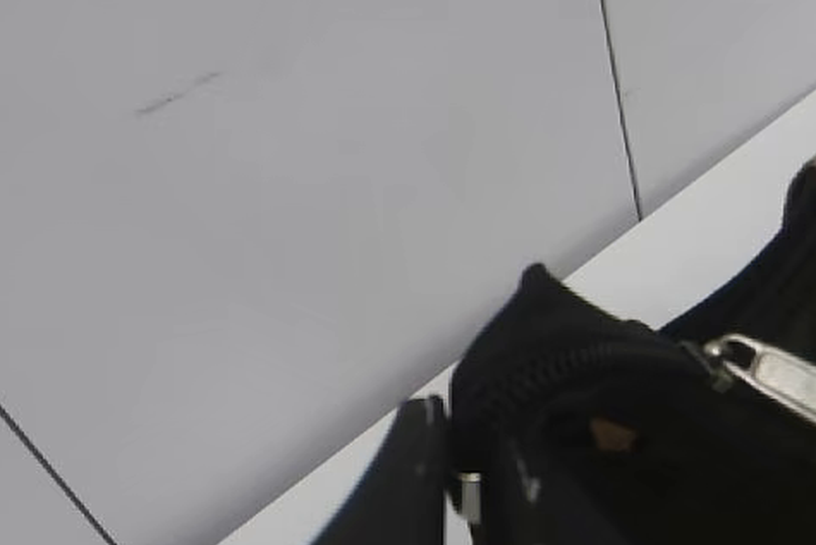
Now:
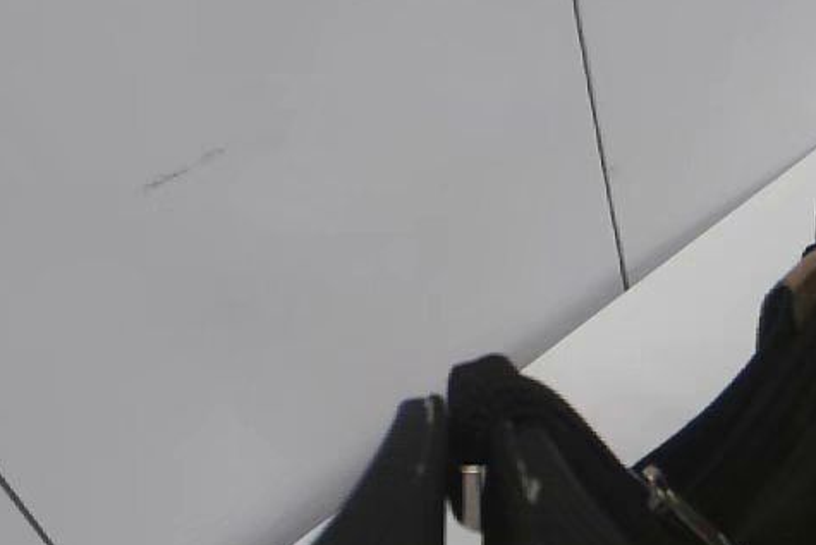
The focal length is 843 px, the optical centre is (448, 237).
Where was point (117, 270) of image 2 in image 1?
[113, 199]
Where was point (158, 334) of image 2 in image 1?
[158, 266]
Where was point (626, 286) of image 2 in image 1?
[640, 217]
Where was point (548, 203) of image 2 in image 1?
[560, 131]
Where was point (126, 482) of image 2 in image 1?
[131, 416]
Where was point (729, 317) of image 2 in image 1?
[746, 246]
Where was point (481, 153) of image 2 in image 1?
[490, 78]
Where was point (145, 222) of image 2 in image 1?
[139, 149]
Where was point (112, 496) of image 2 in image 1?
[118, 429]
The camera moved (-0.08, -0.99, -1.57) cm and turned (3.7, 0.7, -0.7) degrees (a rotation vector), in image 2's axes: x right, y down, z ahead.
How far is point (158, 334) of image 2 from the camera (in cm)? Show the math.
In image 1: (158, 266)
Lens distortion: small
Without the rotation = (158, 266) rotated by (-3.7, -0.7, 0.7) degrees = (145, 317)
Disparity in y = 317 - 334 = -17 px
Pixels from centre = 317 - 237 = 80 px
Depth = (focal length * move down - pixels from centre * move ahead) / disparity = (843 * (-0.99) - 80 * (-1.57)) / (-17) = (-834.57 - (-125.6)) / (-17) = -708.97 / (-17) = 41.7 cm
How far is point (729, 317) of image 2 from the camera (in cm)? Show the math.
In image 1: (746, 246)
Lens distortion: small
Without the rotation = (746, 246) rotated by (-3.7, -0.7, 0.7) degrees = (735, 304)
Disparity in y = 304 - 317 = -13 px
Pixels from centre = 304 - 237 = 67 px
Depth = (focal length * move down - pixels from centre * move ahead) / disparity = (843 * (-0.99) - 67 * (-1.57)) / (-13) = (-834.57 - (-105.19)) / (-13) = -729.38 / (-13) = 56.1 cm
